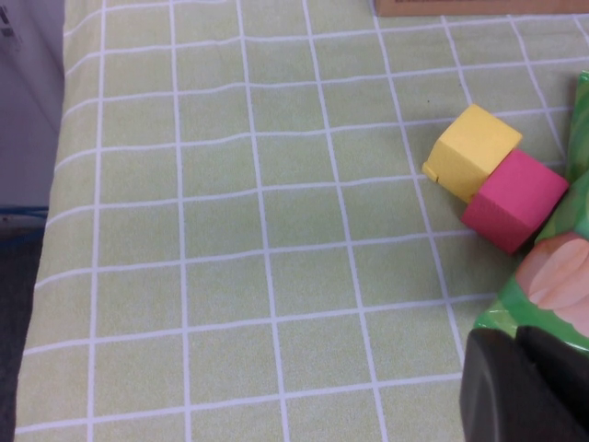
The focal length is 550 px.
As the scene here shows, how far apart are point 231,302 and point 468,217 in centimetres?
14.9

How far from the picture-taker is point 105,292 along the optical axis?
0.32 meters

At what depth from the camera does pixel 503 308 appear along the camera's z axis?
0.29m

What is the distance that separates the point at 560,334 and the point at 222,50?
0.28 meters

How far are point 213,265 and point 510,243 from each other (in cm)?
17.2

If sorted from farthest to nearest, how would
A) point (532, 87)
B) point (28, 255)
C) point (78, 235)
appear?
1. point (28, 255)
2. point (532, 87)
3. point (78, 235)

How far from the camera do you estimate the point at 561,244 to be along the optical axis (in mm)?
272

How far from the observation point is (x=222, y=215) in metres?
0.34

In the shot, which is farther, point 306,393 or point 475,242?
point 475,242

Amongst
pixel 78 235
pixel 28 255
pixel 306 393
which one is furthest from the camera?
pixel 28 255

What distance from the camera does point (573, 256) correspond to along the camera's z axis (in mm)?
266

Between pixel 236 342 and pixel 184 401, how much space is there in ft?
0.13

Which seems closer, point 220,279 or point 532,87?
point 220,279

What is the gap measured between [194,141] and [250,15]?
4.69 inches

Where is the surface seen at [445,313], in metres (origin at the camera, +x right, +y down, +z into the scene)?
(0.088, 0.048, 0.316)

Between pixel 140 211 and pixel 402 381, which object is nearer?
pixel 402 381

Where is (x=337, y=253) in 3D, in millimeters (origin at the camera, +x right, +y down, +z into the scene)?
(28, 15, 330)

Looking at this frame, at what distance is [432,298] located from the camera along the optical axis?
12.59 inches

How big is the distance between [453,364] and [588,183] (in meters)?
0.12

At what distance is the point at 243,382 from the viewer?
29.7 cm

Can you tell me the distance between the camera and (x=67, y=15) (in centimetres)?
43.6

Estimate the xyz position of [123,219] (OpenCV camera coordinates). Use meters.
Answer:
(-0.102, -0.006, 0.338)

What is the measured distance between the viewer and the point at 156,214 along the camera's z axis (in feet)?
1.12
